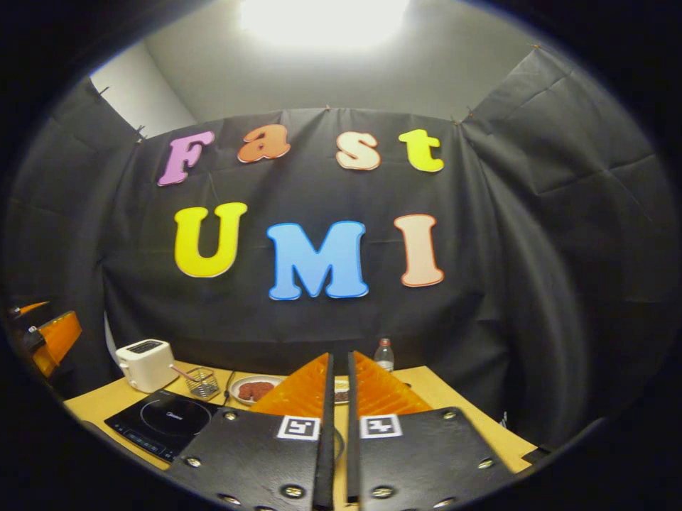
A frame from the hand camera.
Input: Using depth, how far is point (190, 298) from point (401, 120)?
Output: Roughly 53.3 inches.
Input: How far off is point (391, 154) from whoever took this picture?
Output: Its depth is about 35.4 inches.
Input: how much further back is point (401, 120) compared to point (333, 341)
Output: That's about 7.3 inches.
Input: What's the distance from my viewpoint to point (456, 361)?
Output: About 29.5 inches from the camera.
Input: Is point (499, 370) in excess of 18 inches from the lens? True or false?
Output: True
Input: camera to point (190, 298) distance pls
Output: About 29.8 inches.
Input: What's the straight distance from point (333, 341) over to point (456, 361)?
Output: Roughly 20.3 inches.
